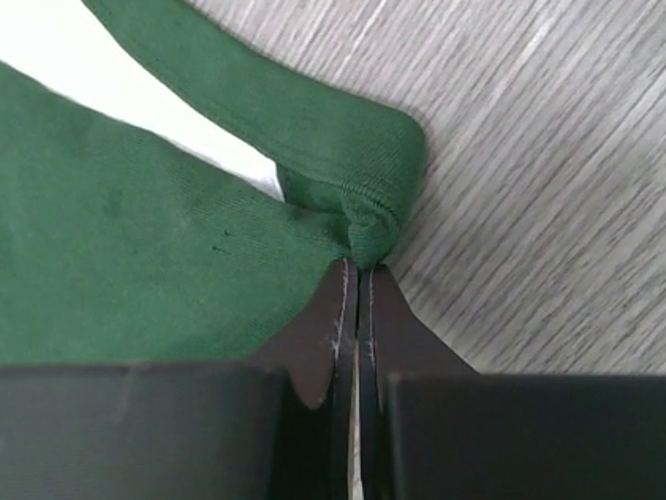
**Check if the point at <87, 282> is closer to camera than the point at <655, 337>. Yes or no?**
no

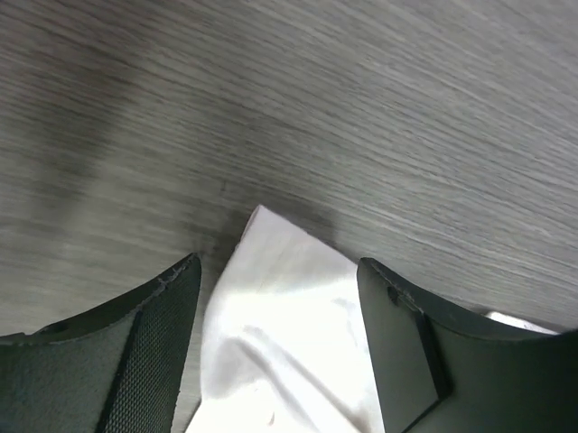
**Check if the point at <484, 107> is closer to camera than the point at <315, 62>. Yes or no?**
no

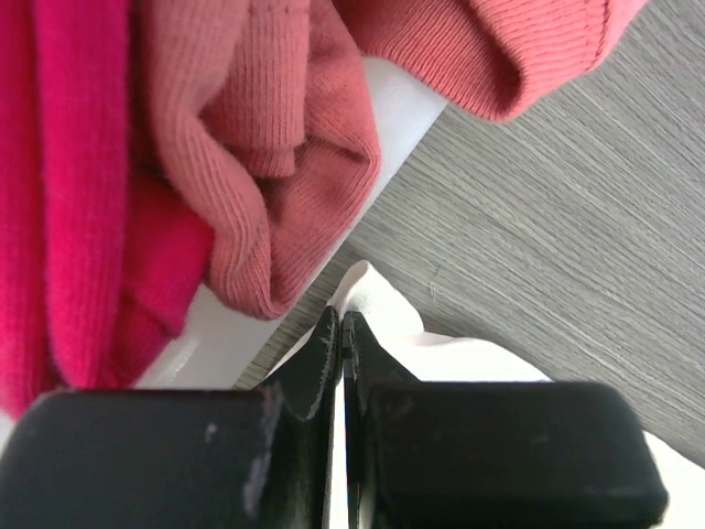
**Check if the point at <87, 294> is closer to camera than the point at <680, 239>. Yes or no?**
yes

